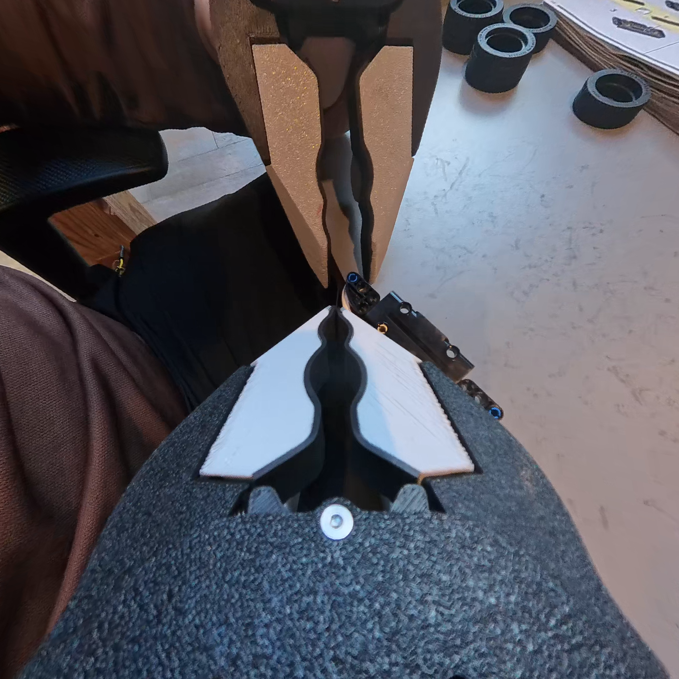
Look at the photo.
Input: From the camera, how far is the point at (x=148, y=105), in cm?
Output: 22.5 cm
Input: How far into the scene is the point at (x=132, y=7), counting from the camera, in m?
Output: 0.173 m
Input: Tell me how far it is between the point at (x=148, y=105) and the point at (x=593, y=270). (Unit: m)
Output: 0.339 m
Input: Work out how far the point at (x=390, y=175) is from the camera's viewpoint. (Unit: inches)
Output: 5.4 in
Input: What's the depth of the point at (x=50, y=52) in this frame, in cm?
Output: 19.5 cm
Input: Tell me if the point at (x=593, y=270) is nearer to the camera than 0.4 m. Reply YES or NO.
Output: YES
